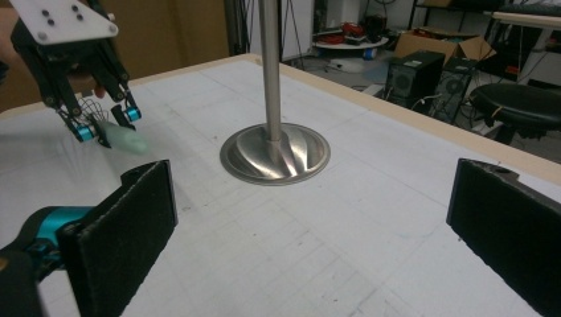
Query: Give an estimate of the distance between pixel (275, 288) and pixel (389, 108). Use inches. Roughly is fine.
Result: 15 inches
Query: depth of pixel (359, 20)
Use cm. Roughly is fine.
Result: 319 centimeters
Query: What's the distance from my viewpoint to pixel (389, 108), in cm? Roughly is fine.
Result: 50 centimeters
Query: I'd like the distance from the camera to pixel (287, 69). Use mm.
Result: 675 millimeters
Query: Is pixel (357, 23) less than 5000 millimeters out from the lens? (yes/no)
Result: yes
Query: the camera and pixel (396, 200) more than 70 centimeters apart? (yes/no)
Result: no
